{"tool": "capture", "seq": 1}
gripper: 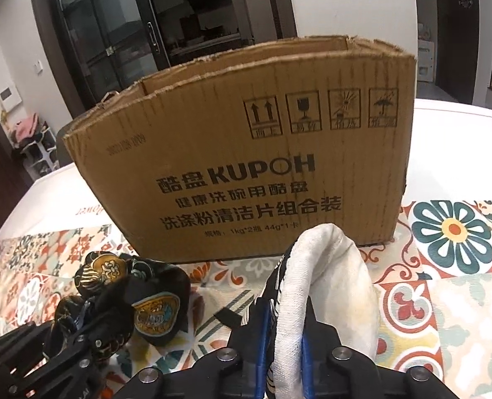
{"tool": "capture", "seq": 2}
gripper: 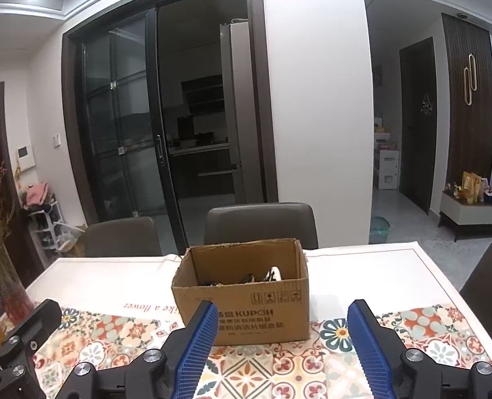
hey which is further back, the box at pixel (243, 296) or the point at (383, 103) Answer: point at (383, 103)
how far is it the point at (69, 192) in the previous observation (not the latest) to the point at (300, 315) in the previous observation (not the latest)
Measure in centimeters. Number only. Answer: 59.1
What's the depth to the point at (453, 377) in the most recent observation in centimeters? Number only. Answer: 4.8
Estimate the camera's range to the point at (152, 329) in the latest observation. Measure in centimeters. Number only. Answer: 50.6
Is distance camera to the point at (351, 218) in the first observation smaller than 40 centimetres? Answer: Yes.
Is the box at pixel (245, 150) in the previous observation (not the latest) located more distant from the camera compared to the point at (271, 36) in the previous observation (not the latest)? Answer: No.
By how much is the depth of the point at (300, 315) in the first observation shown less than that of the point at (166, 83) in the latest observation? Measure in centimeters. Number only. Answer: 331.8
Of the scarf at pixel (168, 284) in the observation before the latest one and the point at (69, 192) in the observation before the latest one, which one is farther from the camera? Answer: point at (69, 192) in the observation before the latest one
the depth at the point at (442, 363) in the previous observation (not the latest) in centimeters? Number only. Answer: 10.4
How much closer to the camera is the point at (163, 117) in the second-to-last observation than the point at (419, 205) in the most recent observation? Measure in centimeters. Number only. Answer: 253.4
